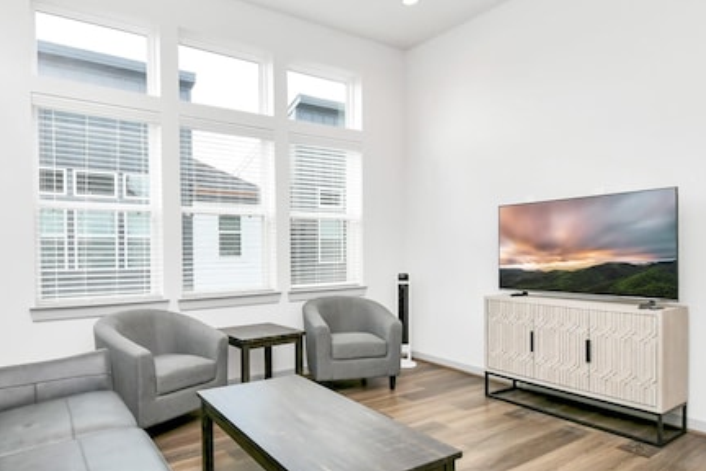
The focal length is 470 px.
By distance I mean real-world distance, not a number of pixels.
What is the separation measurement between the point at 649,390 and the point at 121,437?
309cm

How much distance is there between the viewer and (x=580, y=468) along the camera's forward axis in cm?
270

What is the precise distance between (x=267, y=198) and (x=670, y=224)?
3108 mm

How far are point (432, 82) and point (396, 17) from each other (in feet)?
2.63

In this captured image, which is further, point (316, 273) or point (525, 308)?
point (316, 273)

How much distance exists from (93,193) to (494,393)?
3.63m

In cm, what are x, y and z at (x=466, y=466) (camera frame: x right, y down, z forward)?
(63, 131, 266)

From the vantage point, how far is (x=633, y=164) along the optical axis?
364 centimetres

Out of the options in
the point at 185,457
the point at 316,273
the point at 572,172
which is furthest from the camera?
the point at 316,273

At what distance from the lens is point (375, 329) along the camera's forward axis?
4366mm

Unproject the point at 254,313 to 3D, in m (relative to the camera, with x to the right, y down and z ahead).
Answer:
(-0.93, 0.72, 4.23)

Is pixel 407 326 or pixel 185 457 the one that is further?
pixel 407 326

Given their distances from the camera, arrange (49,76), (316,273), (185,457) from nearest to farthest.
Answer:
(185,457) → (49,76) → (316,273)

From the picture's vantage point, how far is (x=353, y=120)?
515cm

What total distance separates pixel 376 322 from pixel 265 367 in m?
1.11

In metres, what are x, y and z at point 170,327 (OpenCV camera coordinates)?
(-1.44, 0.73, 3.51)

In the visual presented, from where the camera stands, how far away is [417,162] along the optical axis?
5.27 meters

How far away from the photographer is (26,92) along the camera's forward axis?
315 centimetres

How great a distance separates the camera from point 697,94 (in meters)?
3.37

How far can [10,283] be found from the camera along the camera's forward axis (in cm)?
303

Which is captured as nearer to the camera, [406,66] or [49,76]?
[49,76]

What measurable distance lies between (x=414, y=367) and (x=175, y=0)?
4.05 m

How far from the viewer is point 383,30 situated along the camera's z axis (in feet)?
16.1
